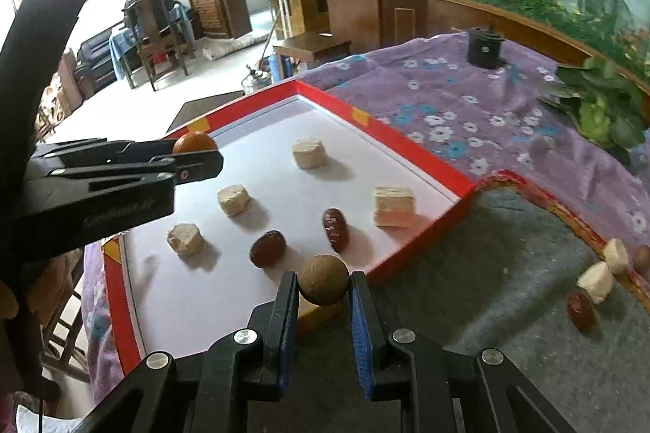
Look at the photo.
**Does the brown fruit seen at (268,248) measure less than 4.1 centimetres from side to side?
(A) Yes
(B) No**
A

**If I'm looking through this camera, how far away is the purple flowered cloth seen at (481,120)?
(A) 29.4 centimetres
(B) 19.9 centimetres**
A

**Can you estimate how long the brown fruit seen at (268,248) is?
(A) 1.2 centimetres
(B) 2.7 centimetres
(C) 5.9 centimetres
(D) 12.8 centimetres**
B

